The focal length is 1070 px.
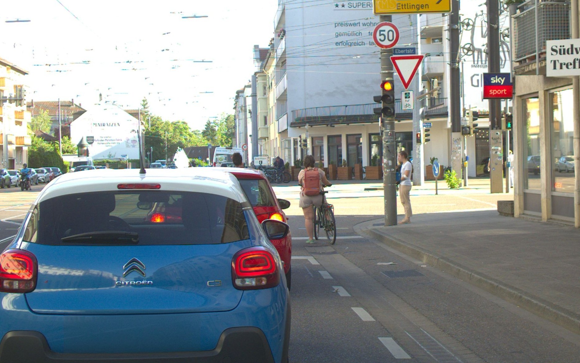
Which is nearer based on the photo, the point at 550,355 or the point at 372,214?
the point at 550,355

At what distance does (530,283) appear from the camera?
12.0m

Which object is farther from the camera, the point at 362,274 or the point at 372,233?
the point at 372,233

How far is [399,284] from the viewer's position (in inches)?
532

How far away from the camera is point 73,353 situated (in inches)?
217

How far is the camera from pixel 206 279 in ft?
18.6

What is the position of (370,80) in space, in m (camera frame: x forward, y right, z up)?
(74.12, 5.61, 6.97)

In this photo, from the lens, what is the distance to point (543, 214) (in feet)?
73.1

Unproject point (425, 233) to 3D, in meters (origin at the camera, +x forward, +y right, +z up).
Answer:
(20.20, 2.56, -0.97)

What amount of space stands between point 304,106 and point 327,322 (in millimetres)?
64000

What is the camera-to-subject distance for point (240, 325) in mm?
5616

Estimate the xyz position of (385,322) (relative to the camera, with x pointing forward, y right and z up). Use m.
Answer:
(10.38, 0.93, -1.36)

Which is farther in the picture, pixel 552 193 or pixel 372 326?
pixel 552 193

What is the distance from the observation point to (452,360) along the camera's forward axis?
335 inches

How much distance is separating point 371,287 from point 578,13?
811 cm

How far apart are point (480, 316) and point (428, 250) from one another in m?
6.42

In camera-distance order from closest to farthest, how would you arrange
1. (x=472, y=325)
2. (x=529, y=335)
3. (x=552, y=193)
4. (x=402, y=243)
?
(x=529, y=335) < (x=472, y=325) < (x=402, y=243) < (x=552, y=193)

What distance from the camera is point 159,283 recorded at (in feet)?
18.4

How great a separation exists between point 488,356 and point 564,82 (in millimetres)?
12919

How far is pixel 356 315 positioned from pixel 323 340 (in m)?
1.67

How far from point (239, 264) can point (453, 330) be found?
178 inches

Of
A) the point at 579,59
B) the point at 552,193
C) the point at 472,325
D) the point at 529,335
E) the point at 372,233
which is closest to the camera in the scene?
the point at 529,335

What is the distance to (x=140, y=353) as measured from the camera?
5.51 meters
